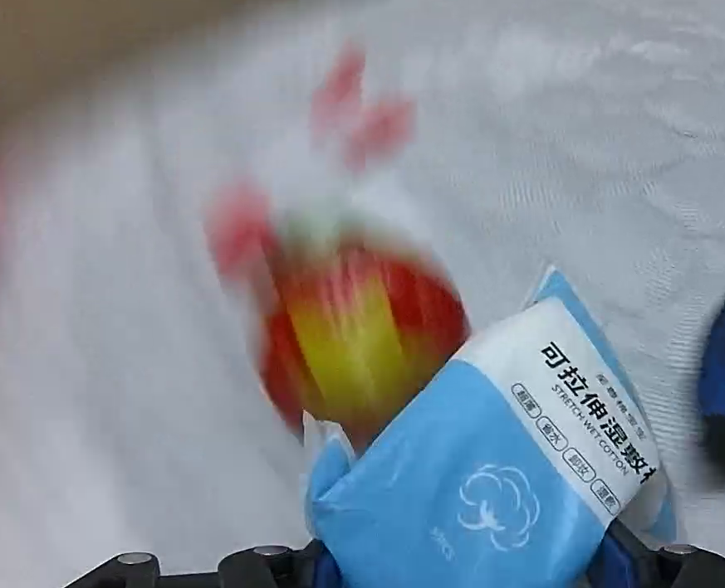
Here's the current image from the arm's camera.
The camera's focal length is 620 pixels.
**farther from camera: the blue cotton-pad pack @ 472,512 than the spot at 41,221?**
Nope

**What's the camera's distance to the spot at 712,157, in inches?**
Approx. 11.7 inches

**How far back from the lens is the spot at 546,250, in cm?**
Approx. 28.1 centimeters

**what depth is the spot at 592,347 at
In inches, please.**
Approx. 5.3 inches

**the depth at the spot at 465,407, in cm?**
Approx. 12.4 centimeters

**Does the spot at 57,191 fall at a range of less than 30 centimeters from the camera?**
Nope

